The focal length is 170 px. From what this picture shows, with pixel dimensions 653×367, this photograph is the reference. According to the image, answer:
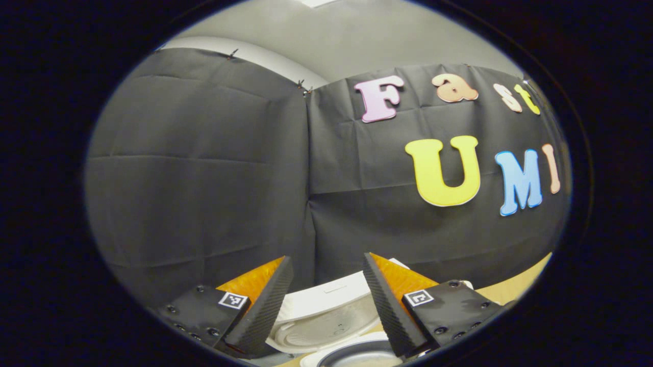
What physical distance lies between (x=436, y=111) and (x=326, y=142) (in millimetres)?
666

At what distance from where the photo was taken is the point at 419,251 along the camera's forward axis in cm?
60.1

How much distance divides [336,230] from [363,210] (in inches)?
7.68

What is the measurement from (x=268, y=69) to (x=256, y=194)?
96.5cm

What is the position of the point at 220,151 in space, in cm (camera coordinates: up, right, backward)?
(15.7, -43.3, -54.1)

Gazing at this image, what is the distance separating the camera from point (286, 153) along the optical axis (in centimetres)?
83.7

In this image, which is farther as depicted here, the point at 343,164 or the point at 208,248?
the point at 343,164

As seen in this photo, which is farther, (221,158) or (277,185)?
(277,185)

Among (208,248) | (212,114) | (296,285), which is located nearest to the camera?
(208,248)

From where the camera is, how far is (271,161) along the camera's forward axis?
2.460 feet

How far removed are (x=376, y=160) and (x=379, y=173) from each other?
7.8 centimetres

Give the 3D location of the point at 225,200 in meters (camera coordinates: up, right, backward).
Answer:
(-0.064, -0.394, -0.538)

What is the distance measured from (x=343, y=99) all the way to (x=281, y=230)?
37.80 inches

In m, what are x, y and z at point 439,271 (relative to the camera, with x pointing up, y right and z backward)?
(-0.458, 0.527, -0.532)

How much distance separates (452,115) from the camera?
0.548 meters

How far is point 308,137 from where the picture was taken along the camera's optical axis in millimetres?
1026

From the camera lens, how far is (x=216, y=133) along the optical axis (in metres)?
0.528

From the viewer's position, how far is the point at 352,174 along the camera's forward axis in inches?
32.55

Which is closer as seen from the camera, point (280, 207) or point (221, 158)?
point (221, 158)

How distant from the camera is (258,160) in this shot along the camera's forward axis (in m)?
0.692

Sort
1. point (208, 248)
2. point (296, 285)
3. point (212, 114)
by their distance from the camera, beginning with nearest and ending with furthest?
point (208, 248) < point (212, 114) < point (296, 285)

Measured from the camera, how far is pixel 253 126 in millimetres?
689

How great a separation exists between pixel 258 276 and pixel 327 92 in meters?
1.243
